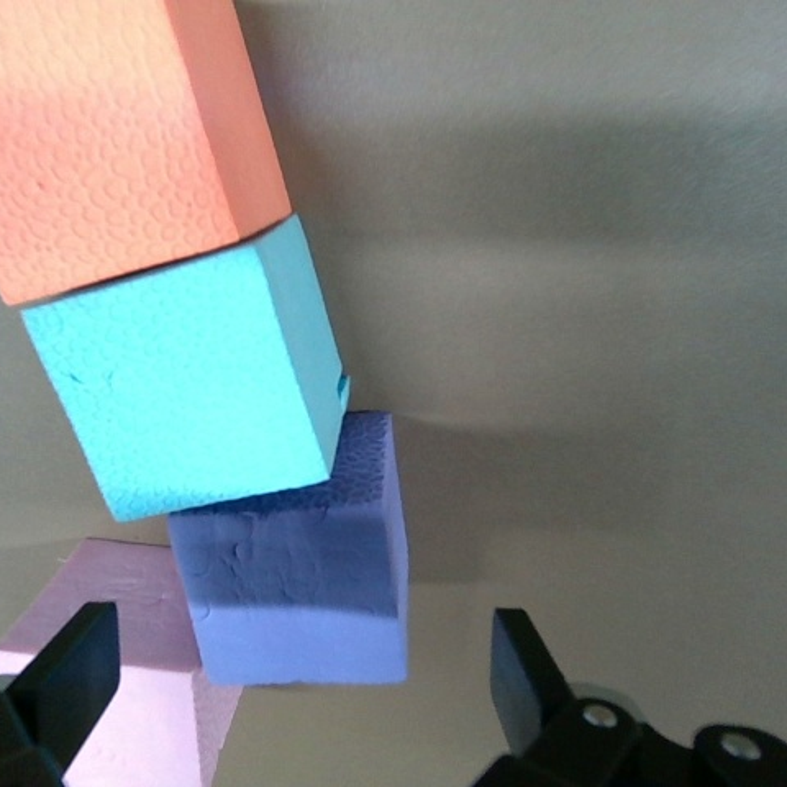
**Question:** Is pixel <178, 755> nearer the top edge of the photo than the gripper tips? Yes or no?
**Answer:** No.

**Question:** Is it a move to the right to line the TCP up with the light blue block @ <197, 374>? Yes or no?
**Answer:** No.

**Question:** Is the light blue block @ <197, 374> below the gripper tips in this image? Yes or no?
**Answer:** No.

